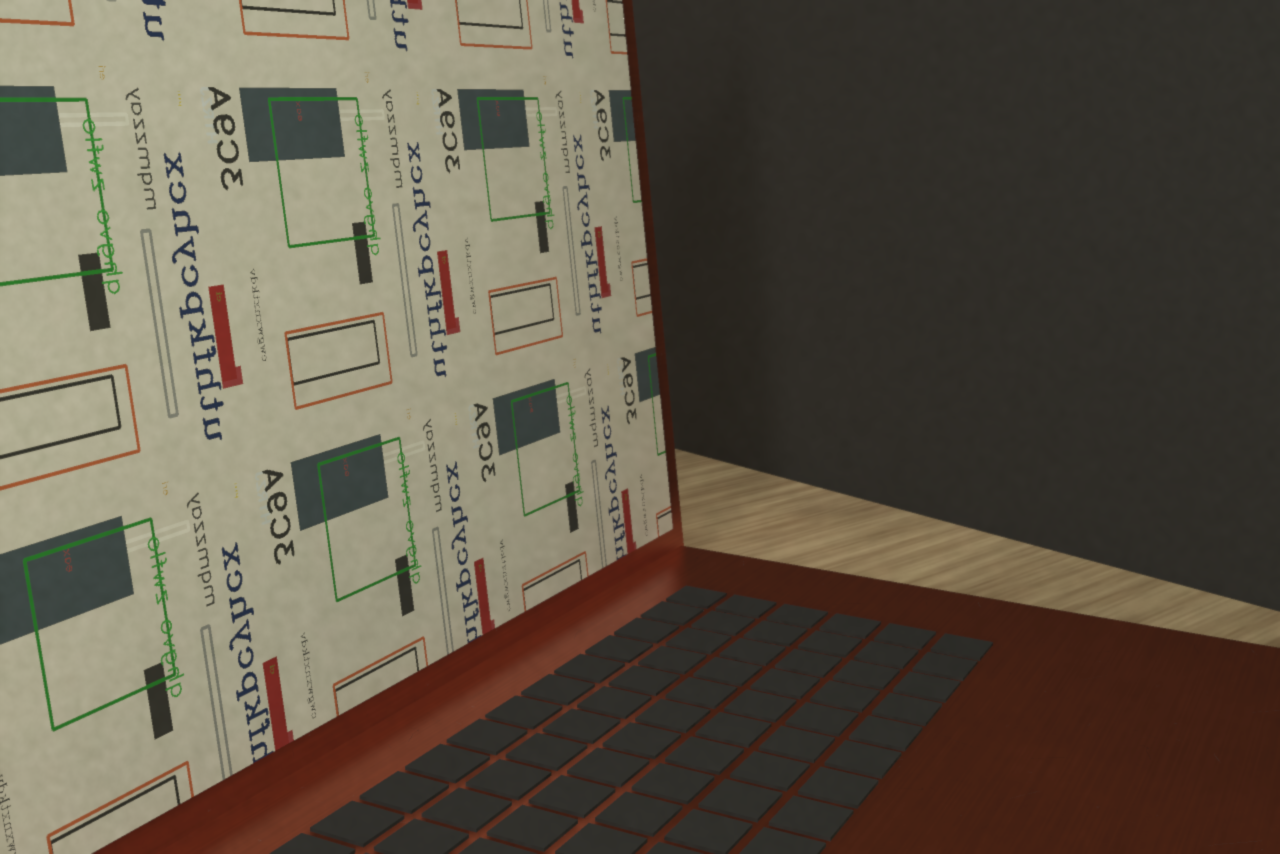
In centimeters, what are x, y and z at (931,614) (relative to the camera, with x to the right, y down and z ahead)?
(10.0, 6.4, 51.7)

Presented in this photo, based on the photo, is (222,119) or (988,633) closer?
(222,119)

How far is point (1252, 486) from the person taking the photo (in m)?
0.562

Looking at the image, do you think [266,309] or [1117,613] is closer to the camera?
[266,309]

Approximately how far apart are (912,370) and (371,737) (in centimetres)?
34.3

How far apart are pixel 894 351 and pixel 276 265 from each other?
35.8 centimetres

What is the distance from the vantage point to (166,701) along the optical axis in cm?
35.2

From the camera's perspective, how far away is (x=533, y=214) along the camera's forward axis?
0.495 meters

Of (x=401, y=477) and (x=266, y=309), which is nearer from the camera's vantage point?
(x=266, y=309)

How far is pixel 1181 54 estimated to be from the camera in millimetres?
559

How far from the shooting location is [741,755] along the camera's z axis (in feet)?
1.331

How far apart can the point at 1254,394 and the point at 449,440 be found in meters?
0.304

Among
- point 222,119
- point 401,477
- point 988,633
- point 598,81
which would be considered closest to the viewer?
point 222,119

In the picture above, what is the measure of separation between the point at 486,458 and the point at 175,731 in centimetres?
14.4

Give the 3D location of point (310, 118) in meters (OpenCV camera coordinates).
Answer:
(-0.087, -0.082, 0.398)

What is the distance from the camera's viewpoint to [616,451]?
0.543 metres

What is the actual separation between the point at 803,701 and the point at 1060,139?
0.279 m

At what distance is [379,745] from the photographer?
408mm

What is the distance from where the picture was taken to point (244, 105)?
376 millimetres

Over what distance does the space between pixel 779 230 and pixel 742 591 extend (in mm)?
239

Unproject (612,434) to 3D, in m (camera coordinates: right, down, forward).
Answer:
(-0.010, 0.003, 0.540)

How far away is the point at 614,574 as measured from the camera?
542mm

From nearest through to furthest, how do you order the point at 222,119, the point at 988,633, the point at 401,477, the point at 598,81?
1. the point at 222,119
2. the point at 401,477
3. the point at 988,633
4. the point at 598,81
